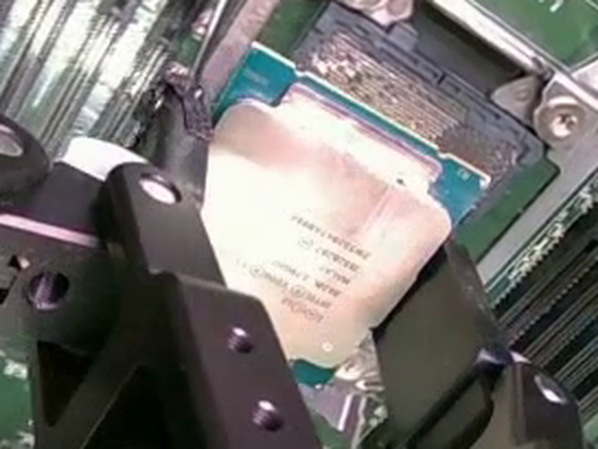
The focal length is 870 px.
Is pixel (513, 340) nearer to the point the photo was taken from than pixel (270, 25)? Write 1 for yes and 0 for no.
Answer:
0
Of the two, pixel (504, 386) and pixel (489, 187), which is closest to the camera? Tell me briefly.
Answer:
In the depth comparison of pixel (504, 386) and pixel (489, 187), the closer one is pixel (504, 386).
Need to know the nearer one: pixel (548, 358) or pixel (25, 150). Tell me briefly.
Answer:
Looking at pixel (548, 358) and pixel (25, 150), what sits nearer the lens is pixel (25, 150).
